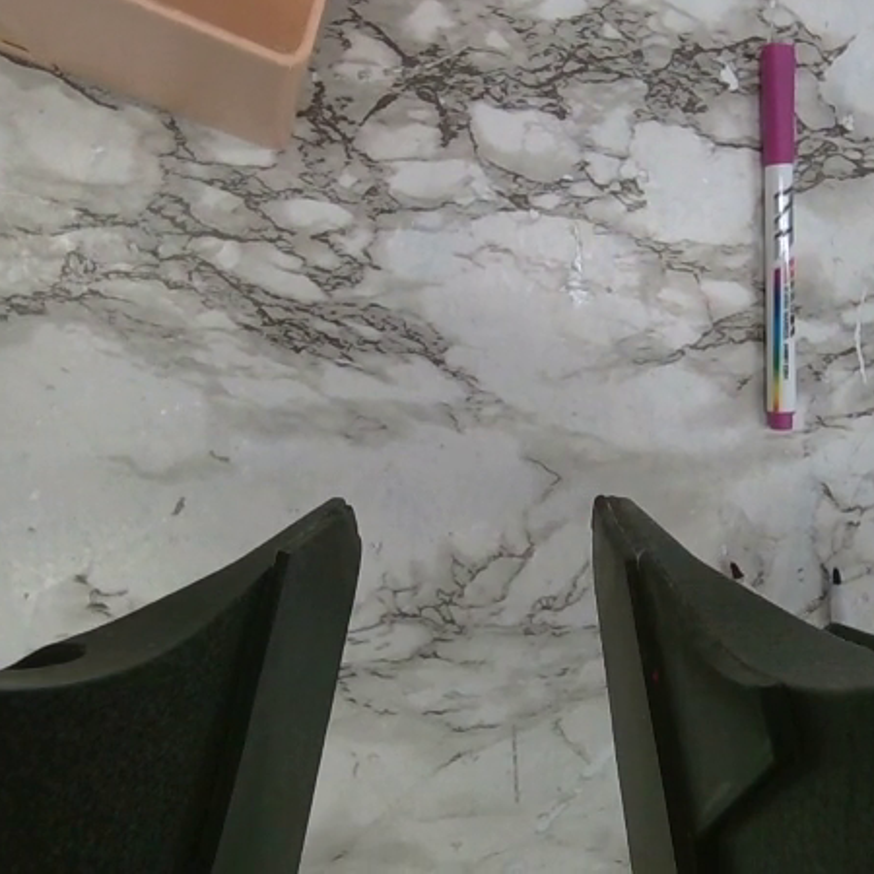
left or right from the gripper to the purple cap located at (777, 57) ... right
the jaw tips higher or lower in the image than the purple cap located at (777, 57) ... lower
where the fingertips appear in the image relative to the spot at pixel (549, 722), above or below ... above
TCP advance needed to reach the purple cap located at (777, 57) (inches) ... 7.5
